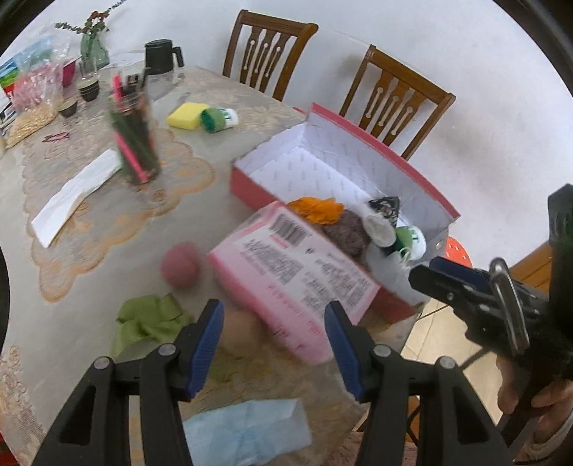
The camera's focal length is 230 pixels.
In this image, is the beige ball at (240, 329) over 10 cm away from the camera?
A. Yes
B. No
A
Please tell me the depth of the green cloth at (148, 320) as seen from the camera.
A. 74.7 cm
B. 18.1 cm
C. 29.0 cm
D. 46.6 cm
B
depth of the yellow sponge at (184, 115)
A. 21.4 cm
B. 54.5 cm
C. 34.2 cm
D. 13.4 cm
C
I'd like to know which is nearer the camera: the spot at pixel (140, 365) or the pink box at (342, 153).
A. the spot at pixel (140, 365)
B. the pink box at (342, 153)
A
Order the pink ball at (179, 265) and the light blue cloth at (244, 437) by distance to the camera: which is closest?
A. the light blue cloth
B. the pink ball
A
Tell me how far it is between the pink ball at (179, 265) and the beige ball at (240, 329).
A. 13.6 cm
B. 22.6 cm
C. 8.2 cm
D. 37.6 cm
C
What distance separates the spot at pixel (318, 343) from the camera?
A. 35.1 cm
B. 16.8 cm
B
